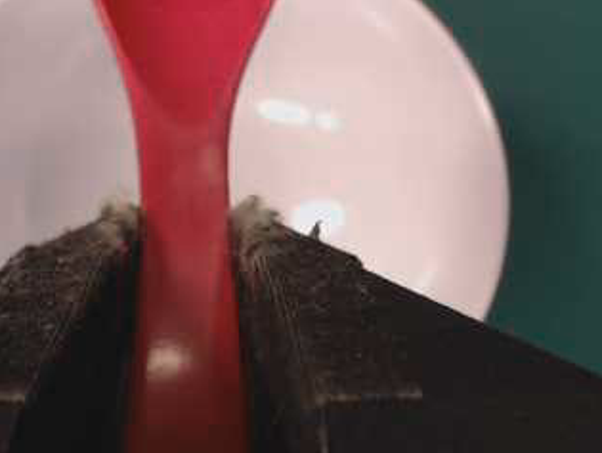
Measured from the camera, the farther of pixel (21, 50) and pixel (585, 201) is pixel (585, 201).
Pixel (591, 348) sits 37.4 centimeters from the camera.
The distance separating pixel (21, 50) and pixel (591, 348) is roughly 18.6 centimeters.
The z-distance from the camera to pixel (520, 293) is 37.8 centimeters.
